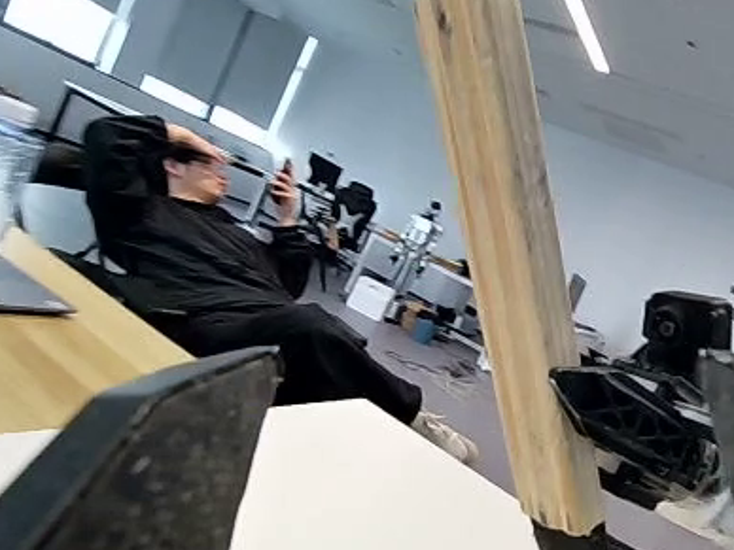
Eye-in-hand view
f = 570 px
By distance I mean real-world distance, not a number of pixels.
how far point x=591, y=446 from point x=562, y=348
48 mm
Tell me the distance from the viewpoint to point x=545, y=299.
251 mm
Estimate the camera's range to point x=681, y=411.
226 mm
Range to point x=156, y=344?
752 mm
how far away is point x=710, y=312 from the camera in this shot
282 mm
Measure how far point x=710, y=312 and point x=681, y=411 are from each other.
84 mm
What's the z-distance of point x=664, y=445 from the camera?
223 mm
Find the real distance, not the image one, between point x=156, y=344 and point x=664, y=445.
650 mm
